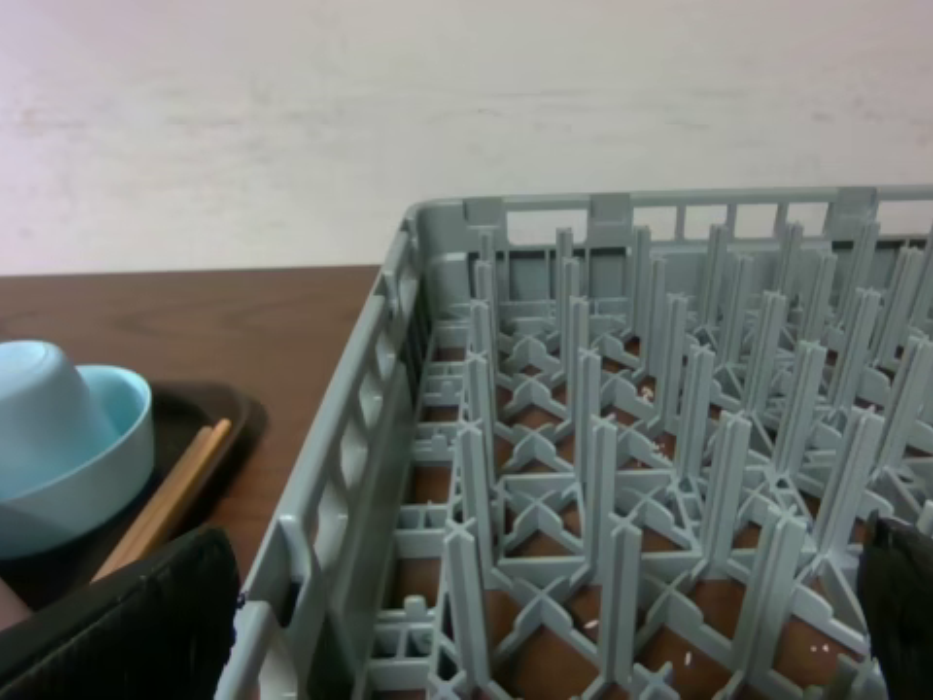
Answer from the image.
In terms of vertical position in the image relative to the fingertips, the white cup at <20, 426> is further up.
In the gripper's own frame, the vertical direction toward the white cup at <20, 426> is down.
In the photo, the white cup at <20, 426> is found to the left of the gripper.
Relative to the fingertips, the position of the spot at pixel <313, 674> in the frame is lower.
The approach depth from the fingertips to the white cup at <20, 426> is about 17.0 cm.
